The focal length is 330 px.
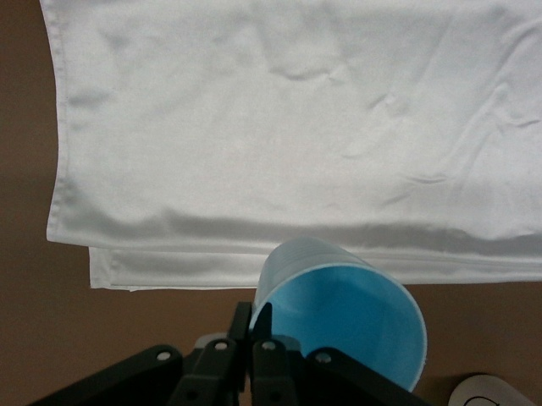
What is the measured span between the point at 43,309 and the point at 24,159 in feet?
0.56

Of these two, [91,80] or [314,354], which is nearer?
[314,354]

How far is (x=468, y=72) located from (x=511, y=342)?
0.32 m

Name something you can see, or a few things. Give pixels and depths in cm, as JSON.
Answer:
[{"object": "blue cup", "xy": [343, 325], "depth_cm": 19.7}, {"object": "white cloth", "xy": [289, 128], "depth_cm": 35.5}]

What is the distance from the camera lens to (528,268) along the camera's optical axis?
0.37 meters

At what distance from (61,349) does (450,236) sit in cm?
46.7

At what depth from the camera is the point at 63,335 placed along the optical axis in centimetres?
37.7

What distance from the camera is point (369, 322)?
0.602ft

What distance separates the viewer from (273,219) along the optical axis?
1.188ft

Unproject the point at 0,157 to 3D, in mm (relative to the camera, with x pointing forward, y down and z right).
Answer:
(352, -53, -295)

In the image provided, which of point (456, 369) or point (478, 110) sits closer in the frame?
point (478, 110)

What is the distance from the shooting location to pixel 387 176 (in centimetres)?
36.3

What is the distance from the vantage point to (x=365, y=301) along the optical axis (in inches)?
7.63

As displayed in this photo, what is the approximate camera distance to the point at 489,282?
0.38 m

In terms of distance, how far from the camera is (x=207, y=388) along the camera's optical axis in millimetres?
88

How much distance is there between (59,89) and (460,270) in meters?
0.48

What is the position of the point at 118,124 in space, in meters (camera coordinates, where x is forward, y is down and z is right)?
(0.349, -0.087, -0.166)

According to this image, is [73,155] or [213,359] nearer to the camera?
[213,359]
